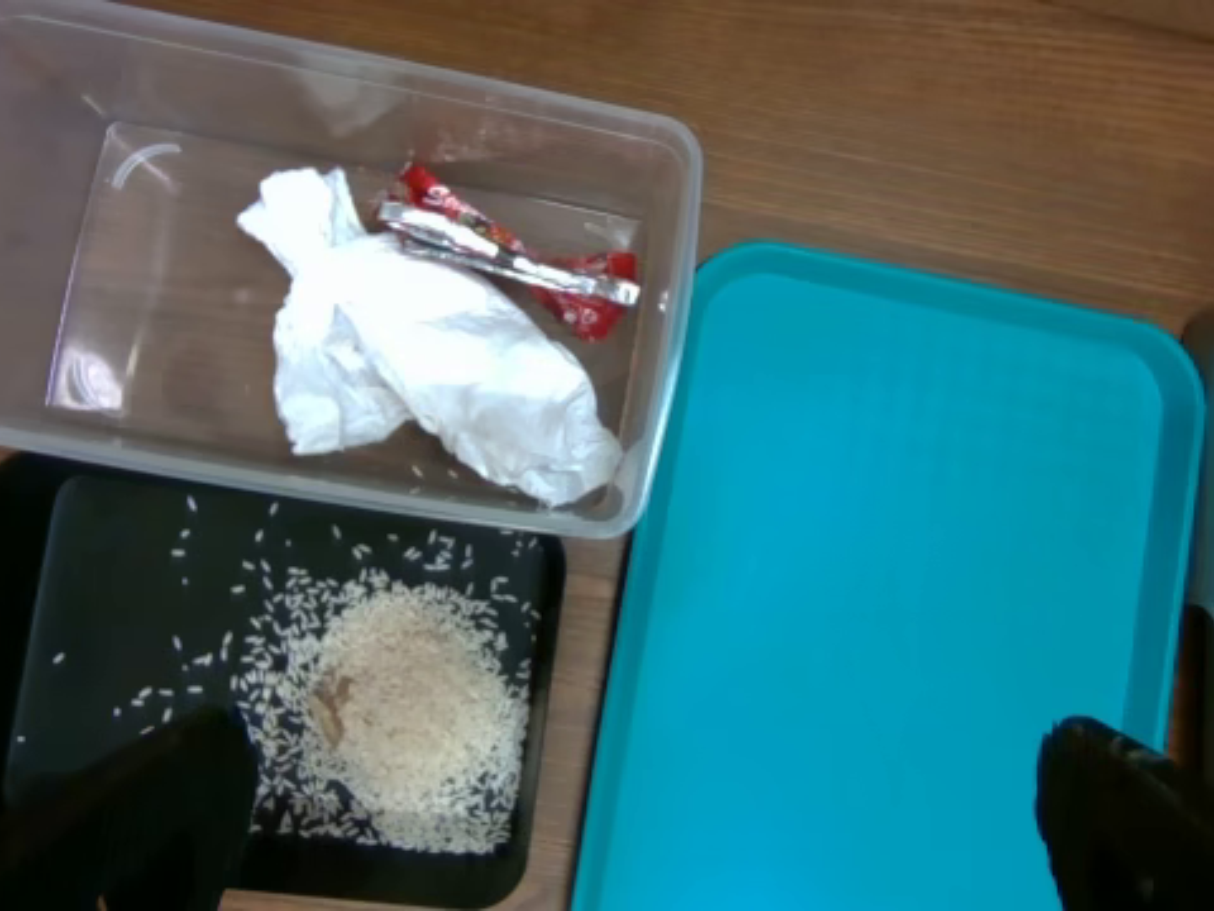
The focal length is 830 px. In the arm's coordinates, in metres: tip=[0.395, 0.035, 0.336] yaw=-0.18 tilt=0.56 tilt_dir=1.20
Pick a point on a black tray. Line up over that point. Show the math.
Black tray: at (94, 603)
Going straight down, the gripper lands at: (572, 578)
Gap right in the picture ~ -0.237 m
Gap up in the picture ~ -0.015 m
Picture right, in the arm's axes = (cos(yaw), sin(yaw)) = (cos(-0.18), sin(-0.18)) = (0.984, -0.179)
Picture up, in the arm's axes = (-sin(yaw), cos(yaw)) = (0.179, 0.984)
Move = gap right * picture right + gap up * picture up = -0.237 * (0.984, -0.179) + (-0.015) * (0.179, 0.984) = (-0.236, 0.028) m
New position = tip + move = (0.395, 0.035) + (-0.236, 0.028) = (0.159, 0.063) m
Distance to move = sqrt((-0.236)**2 + 0.028**2) = 0.238 m
Already lined up (within 0.02 m)? 0.238 >= 0.02, so no
